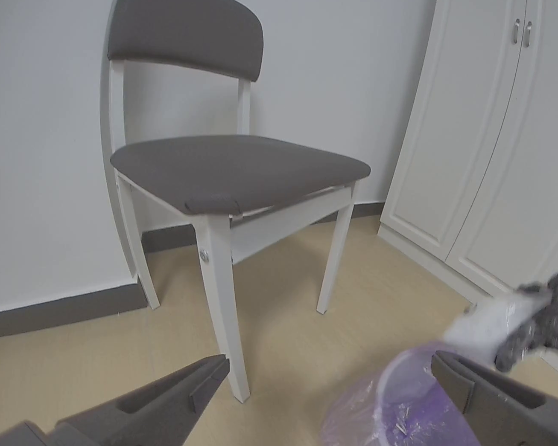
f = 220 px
**If you measured from the camera, would the spot at (194,131) or the spot at (311,436) be closer?
1: the spot at (311,436)
2: the spot at (194,131)**
1

**From where the camera is, is the spot at (272,172) the more distant one compared to the spot at (489,376)?
1: No
2: Yes**
2

**Camera distance of the spot at (160,73)?
1: 117 cm
2: 30 cm
3: 60 cm**
3

**Is the spot at (449,438) or is the spot at (339,235) the farther one from the camera?
1: the spot at (449,438)
2: the spot at (339,235)**
2

**need distance the spot at (339,235) to the spot at (194,131)
1: 59 cm
2: 97 cm
3: 157 cm**
1

**Work out how far the spot at (449,438) is from the spot at (272,172).
1: 23 cm
2: 6 cm
3: 11 cm
4: 48 cm**
4

**Find the real distance, not the image one, between the spot at (160,73) and the spot at (489,376).
1: 130 cm
2: 88 cm**
2

